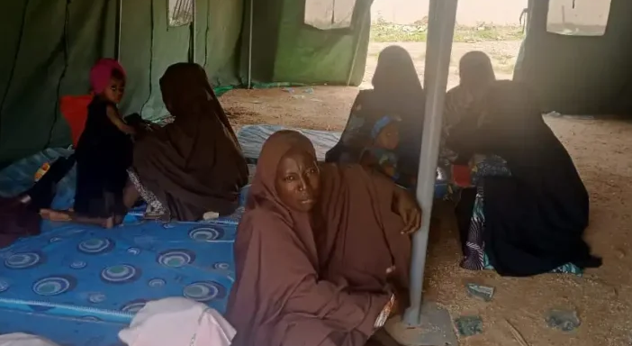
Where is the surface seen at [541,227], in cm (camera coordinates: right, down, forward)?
(120, 29, 349)

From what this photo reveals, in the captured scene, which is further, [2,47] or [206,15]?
[206,15]

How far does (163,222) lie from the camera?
3711 millimetres

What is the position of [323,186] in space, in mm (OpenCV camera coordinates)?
(29, 53, 2495)

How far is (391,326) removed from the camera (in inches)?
112

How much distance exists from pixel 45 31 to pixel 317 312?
3090mm

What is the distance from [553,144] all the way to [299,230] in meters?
1.87

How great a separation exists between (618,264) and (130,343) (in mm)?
2881

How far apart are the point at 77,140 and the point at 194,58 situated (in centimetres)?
313

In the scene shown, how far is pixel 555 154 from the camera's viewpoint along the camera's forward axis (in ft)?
11.6

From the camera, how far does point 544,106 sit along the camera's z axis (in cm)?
756

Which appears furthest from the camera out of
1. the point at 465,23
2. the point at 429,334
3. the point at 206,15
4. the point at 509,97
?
the point at 465,23

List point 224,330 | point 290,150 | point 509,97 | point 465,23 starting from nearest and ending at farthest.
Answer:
point 224,330 → point 290,150 → point 509,97 → point 465,23

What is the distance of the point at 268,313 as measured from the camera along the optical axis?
226cm

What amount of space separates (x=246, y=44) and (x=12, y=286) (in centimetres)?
598

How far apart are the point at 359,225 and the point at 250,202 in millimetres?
464

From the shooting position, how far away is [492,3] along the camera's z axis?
1391cm

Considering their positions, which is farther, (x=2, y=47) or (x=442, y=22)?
(x=2, y=47)

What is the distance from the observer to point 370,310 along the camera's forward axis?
2292mm

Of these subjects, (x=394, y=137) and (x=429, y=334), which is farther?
(x=394, y=137)

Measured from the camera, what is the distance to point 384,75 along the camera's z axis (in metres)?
4.15

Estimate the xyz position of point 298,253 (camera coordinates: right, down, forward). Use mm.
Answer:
(-61, 276, 2229)

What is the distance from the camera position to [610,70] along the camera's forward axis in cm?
738
